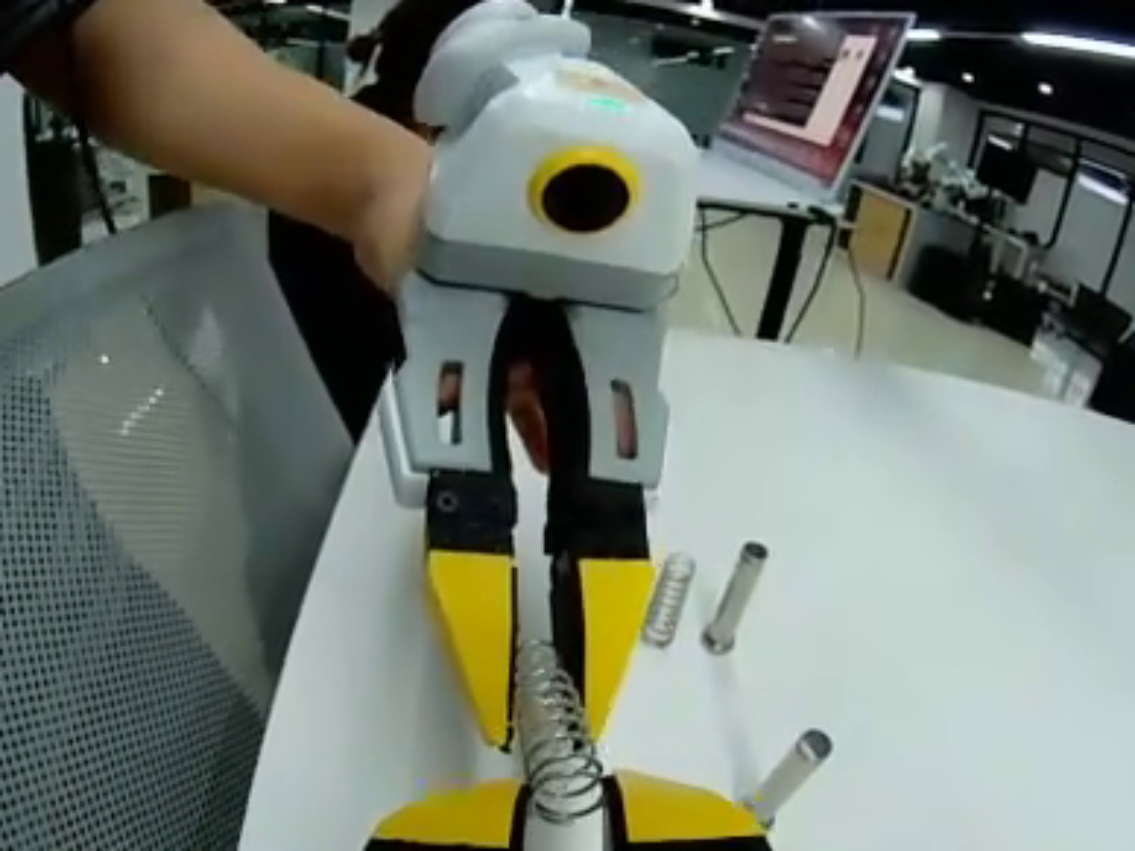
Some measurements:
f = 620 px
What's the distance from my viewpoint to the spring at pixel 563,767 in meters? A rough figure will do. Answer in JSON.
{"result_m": 0.12}
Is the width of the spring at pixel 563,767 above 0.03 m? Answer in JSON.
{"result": false}
